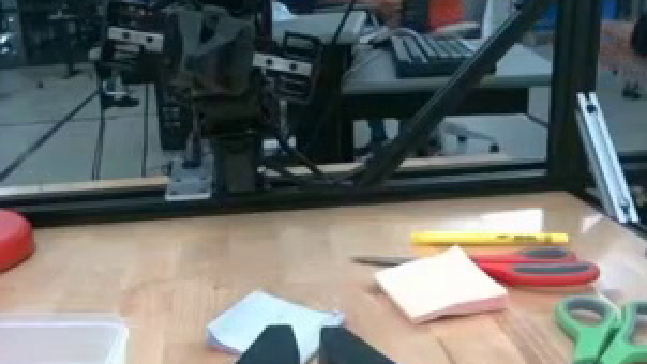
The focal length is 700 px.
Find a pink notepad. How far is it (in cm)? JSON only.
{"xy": [438, 285], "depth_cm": 52.9}
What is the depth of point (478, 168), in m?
0.803
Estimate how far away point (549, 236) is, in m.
0.625
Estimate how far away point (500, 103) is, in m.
1.096
